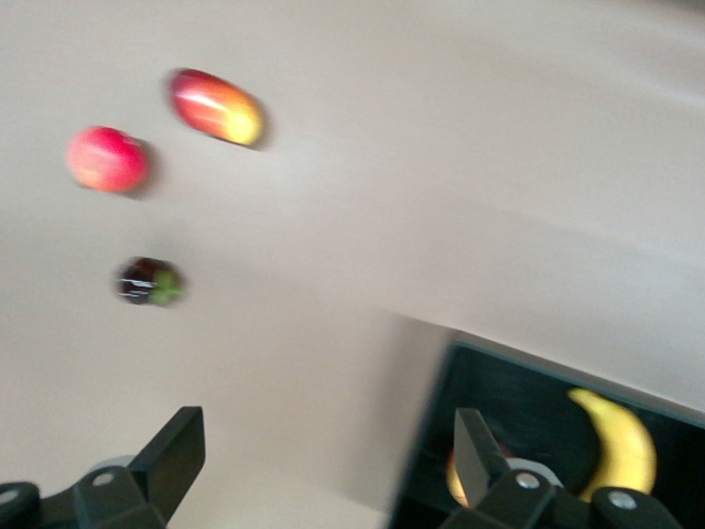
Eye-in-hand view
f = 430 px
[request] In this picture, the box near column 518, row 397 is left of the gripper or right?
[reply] The box near column 518, row 397 is positioned to the gripper's right.
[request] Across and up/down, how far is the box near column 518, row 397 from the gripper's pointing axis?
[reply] In the gripper's frame, pointing the fingers straight at the box near column 518, row 397 calls for a shift of 20.1 centimetres to the right and 11.8 centimetres down.
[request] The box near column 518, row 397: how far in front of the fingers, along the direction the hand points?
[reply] Depth-wise, along the approach, the box near column 518, row 397 lies in front of the fingers by 32.8 centimetres.
